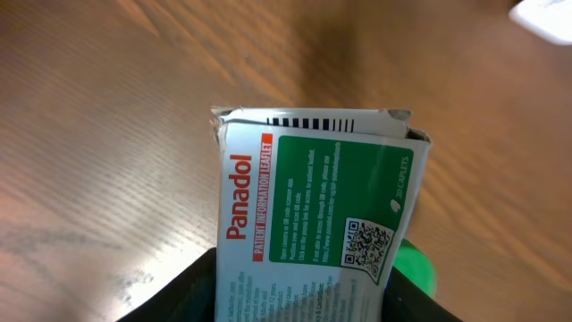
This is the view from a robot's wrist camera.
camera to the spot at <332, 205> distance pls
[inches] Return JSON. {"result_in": 2.9}
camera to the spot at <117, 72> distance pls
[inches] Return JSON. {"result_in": 9.6}
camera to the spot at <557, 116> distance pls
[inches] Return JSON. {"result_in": 12.6}
